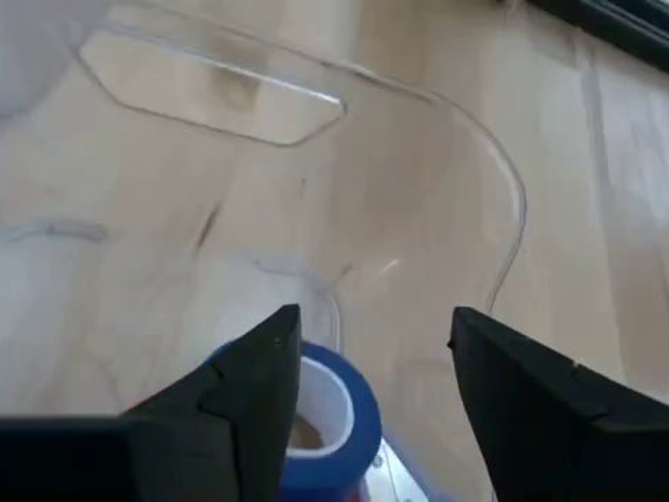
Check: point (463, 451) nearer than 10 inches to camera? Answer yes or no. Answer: yes
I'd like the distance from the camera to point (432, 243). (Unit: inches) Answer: 9.4 inches
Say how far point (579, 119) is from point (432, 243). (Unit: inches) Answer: 7.4 inches
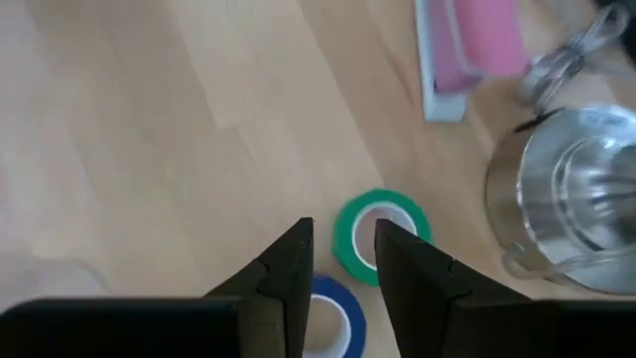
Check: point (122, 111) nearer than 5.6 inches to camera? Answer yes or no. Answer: no
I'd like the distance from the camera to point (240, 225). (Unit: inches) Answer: 8.6 inches
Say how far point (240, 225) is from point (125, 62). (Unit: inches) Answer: 5.8 inches
